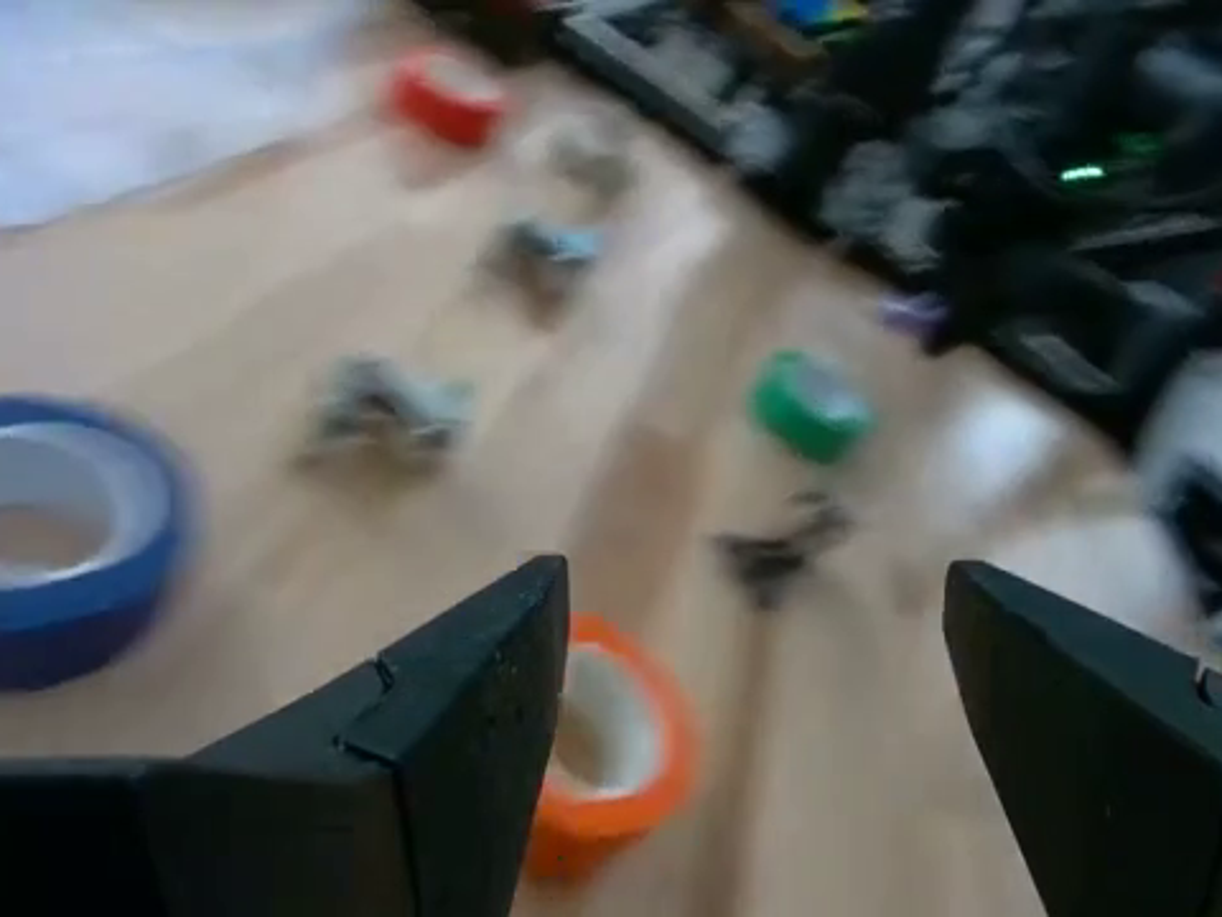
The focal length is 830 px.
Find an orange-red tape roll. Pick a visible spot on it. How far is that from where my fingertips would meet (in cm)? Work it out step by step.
Where the fingertips would meet: pixel (762, 609), depth ~ 11.0 cm
Orange-red tape roll: pixel (596, 816), depth ~ 19.8 cm
Ahead = object depth - fingertip depth = 19.8 - 11.0 = 8.8 cm
Right of the fingertips ~ -3.1 cm
Down from the fingertips ~ 6.5 cm
Total distance = sqrt(ahead**2 + right**2 + down**2) = sqrt(8.8**2 + (-3.1)**2 + 6.5**2) = 11.4 cm
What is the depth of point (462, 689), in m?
0.069
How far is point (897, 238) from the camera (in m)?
0.725
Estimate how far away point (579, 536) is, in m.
0.297
